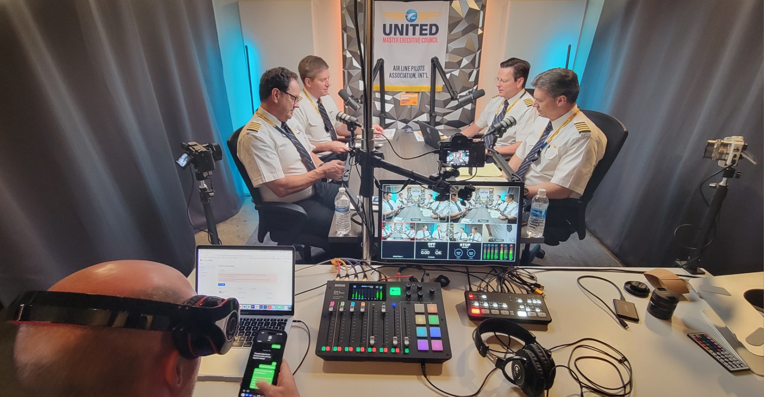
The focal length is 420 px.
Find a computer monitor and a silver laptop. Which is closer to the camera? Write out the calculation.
Computer monitor: pixel (450, 223), depth: about 134.8 cm
Silver laptop: pixel (251, 293), depth: about 119.6 cm
Compare the depths: 119.6 < 134.8
Answer: silver laptop
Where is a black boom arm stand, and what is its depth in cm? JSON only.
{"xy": [432, 88], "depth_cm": 301.4}
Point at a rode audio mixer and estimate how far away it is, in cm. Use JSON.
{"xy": [383, 323], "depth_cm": 115.3}
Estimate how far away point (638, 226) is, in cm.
232.8
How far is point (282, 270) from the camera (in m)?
1.191
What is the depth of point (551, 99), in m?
2.021
